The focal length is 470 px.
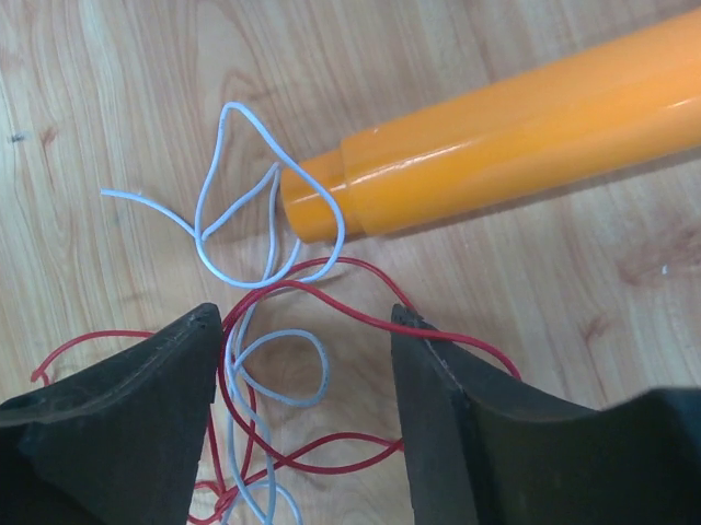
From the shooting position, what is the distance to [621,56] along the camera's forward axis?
0.390 ft

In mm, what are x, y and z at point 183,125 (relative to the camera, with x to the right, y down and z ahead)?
(-61, -50, 168)

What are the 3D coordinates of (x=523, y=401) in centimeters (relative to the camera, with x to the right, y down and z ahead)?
(2.6, 2.2, 7.4)

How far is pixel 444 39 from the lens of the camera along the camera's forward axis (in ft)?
0.503

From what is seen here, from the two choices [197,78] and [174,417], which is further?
[197,78]

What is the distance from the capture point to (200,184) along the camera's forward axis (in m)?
0.167

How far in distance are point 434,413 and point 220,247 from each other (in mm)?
107

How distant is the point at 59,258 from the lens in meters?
0.177

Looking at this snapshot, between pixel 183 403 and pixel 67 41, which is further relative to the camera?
pixel 67 41

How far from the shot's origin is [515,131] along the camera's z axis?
0.123m

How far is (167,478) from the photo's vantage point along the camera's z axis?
9.5 centimetres

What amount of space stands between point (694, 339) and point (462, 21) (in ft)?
0.396

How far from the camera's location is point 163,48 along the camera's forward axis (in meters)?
0.168

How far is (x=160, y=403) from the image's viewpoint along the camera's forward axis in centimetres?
9.1

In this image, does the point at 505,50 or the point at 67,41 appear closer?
the point at 505,50

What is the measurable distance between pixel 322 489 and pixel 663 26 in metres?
0.169
